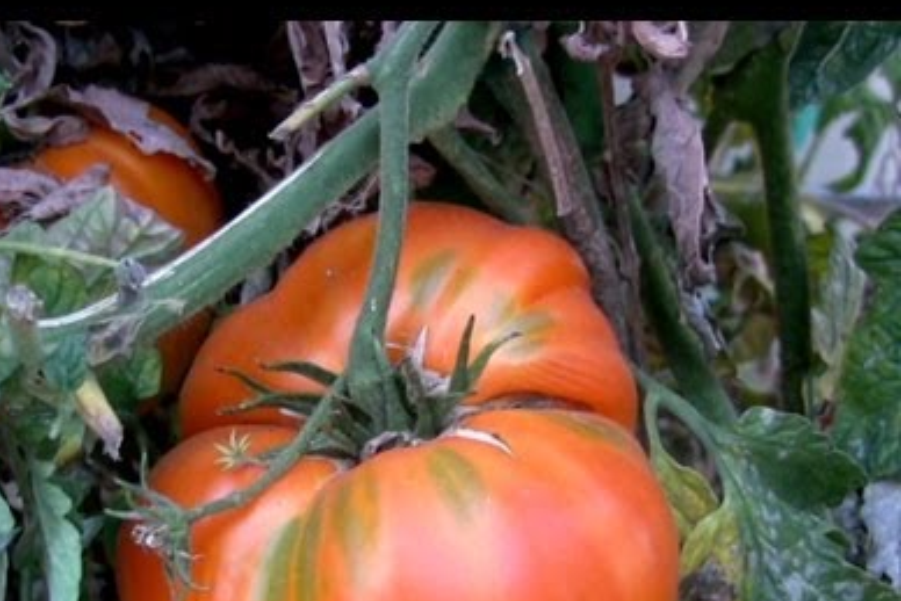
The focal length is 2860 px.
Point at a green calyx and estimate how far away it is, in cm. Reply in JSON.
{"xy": [388, 418], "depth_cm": 59.7}
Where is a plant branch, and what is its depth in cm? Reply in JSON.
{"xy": [386, 242], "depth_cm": 59.5}
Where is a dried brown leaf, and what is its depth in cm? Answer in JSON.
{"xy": [681, 170], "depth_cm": 66.9}
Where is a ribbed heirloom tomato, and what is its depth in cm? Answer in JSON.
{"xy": [416, 530], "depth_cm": 56.0}
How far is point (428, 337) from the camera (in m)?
0.616
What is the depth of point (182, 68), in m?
0.716
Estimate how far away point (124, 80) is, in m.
0.710
